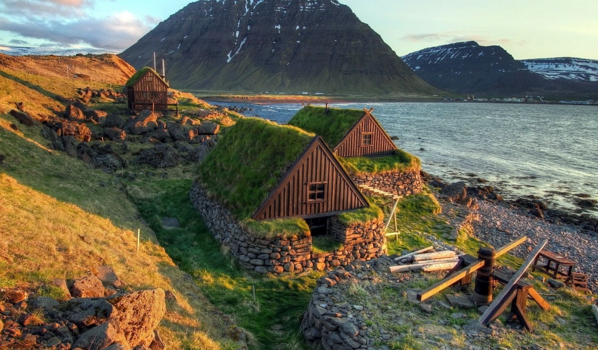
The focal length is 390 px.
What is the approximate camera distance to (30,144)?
993 inches

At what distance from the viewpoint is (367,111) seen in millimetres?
31062

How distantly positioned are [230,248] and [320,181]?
521 centimetres

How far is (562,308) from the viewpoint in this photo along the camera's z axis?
41.3 feet

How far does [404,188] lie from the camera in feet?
103

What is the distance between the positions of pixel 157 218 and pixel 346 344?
48.4 ft

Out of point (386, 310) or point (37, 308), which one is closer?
point (37, 308)

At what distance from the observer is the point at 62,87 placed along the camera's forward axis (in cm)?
4841

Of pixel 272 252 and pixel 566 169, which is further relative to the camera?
pixel 566 169

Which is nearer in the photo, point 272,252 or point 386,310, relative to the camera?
point 386,310

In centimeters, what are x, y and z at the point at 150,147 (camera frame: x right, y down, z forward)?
(-1384, -254, 3638)

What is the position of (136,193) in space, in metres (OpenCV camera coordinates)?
(-10.57, 1.20, 25.28)

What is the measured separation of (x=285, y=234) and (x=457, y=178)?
127ft

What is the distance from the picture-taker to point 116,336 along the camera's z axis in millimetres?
7398

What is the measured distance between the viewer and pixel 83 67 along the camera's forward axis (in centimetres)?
7144

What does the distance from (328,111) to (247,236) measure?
20.1 meters

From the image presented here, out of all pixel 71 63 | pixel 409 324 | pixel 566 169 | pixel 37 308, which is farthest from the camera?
pixel 71 63

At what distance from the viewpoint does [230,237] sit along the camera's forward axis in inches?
715

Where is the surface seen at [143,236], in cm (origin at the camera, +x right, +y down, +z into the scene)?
(-732, 291, 1836)

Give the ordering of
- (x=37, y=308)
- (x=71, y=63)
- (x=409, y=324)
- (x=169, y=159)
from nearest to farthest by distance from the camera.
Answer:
(x=37, y=308) → (x=409, y=324) → (x=169, y=159) → (x=71, y=63)

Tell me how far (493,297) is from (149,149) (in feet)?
98.5

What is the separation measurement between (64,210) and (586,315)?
19.9 m

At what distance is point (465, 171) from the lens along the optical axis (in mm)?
53469
